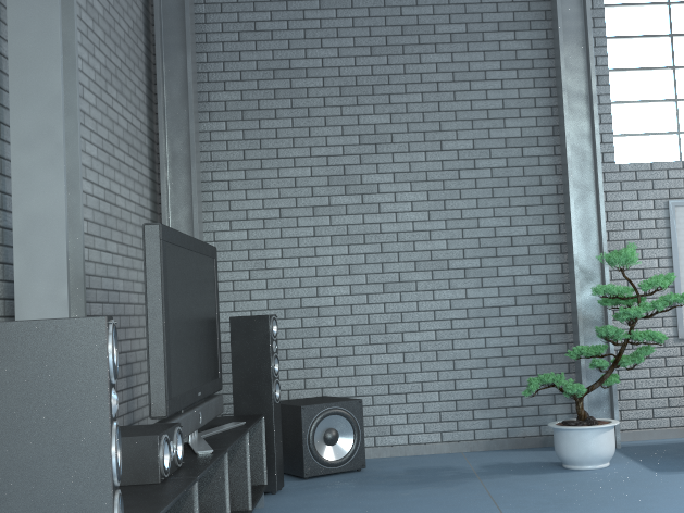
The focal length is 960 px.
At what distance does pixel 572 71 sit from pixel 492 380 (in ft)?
7.49

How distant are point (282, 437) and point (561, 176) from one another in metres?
2.71

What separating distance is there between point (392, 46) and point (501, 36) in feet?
2.66

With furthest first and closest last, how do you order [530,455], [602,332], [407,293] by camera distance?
[407,293] > [530,455] > [602,332]

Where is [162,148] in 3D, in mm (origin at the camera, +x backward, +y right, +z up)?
(-6695, -1216, 738)

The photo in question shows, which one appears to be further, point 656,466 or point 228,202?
point 228,202

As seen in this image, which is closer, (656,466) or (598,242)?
(656,466)

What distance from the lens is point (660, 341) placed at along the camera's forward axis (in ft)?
18.6

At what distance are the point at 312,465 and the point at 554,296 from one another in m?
2.13

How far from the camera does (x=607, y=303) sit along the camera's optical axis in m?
5.76

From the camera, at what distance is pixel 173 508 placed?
3326 millimetres

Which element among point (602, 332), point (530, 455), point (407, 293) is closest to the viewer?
point (602, 332)

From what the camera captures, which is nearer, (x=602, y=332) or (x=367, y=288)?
(x=602, y=332)

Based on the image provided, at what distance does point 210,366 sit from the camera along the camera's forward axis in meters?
4.78

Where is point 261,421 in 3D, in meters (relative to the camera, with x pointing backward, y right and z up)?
(-5.39, -0.44, -0.91)

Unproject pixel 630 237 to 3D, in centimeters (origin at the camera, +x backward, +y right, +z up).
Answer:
(-686, 209, 14)

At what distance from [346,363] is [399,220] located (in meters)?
1.09

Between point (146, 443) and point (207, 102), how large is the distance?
13.6 ft

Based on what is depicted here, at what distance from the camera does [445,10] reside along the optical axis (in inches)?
276

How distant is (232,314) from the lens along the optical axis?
6.91 meters

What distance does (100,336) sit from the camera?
6.96ft

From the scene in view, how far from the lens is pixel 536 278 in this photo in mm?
6864

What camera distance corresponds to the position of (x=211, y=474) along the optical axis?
13.2 ft
